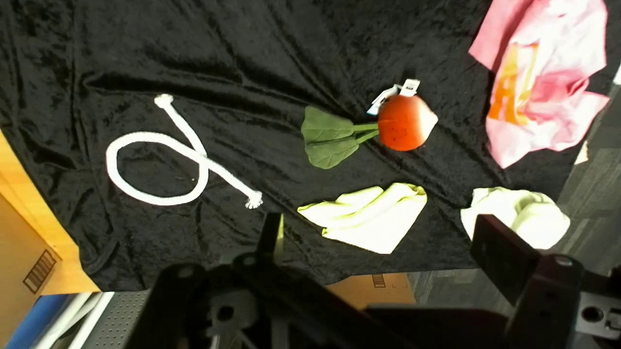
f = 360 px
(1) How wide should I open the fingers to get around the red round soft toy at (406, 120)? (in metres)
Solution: Approx. 0.079 metres
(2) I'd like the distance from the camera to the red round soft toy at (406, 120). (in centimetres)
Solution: Approx. 49.4 centimetres
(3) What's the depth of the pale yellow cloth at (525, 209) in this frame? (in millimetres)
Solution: Approx. 619 millimetres
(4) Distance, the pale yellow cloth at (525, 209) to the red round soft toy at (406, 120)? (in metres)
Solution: Approx. 0.302 metres
